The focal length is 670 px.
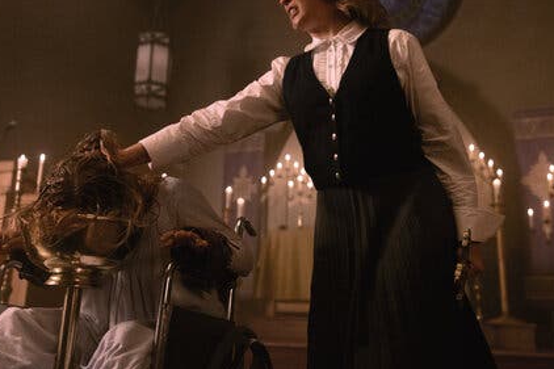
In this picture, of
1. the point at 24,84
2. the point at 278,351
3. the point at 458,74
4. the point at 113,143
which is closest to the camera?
the point at 113,143

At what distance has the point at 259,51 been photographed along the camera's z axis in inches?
333

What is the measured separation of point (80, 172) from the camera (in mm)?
1516

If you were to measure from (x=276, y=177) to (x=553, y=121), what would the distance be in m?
3.08

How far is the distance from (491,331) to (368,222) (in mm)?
3888

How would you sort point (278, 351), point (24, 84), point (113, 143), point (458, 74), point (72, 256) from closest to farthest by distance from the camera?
point (72, 256) → point (113, 143) → point (278, 351) → point (24, 84) → point (458, 74)

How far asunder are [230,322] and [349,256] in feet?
1.44

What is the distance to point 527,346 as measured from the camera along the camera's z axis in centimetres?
493

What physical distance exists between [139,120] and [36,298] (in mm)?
4971

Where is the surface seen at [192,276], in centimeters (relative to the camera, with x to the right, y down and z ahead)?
(-21, 22, 163)

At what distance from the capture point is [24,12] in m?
6.15

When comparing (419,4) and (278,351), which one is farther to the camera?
(419,4)

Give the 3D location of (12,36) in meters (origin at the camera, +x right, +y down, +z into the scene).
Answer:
(-2.41, -1.35, 6.01)

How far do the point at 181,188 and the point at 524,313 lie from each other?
227 inches

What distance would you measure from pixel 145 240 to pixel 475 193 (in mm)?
884

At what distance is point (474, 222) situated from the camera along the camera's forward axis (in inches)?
55.8

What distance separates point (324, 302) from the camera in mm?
1491

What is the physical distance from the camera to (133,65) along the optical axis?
27.4 feet

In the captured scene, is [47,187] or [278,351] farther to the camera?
[278,351]

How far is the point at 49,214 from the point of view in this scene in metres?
1.35

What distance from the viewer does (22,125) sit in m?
6.09

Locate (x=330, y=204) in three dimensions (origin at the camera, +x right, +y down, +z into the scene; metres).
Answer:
(0.12, 0.04, 1.54)

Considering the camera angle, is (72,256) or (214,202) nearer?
(72,256)
